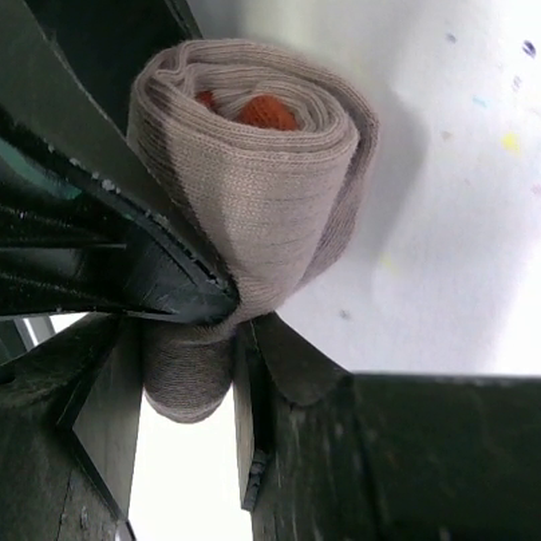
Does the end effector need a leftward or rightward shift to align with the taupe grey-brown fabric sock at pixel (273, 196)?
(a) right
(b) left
(a)

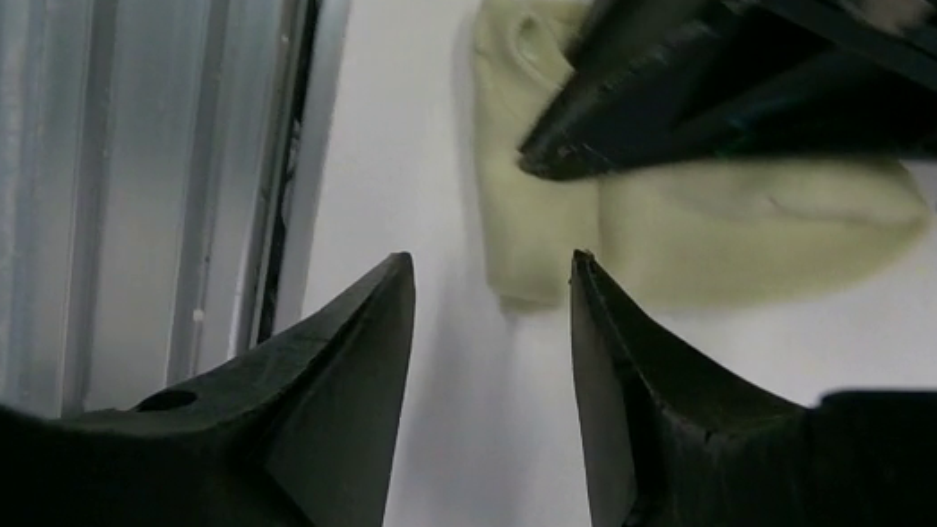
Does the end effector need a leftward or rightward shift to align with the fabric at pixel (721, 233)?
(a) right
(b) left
(a)

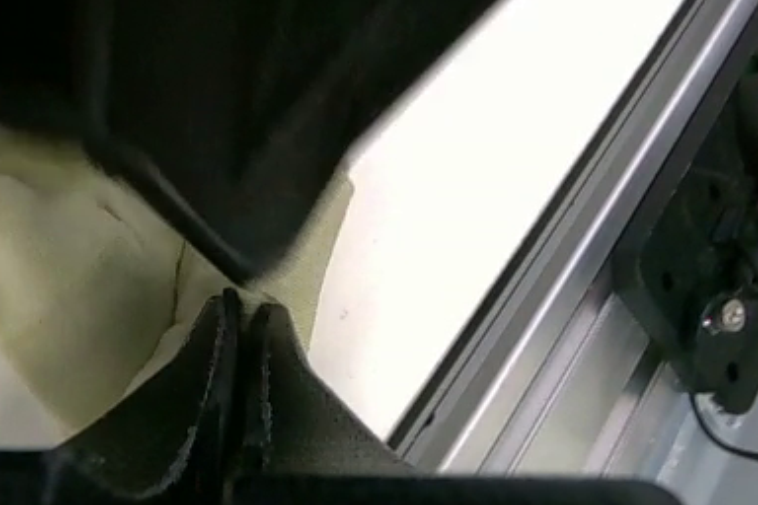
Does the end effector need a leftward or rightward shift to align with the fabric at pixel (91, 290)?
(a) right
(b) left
(b)

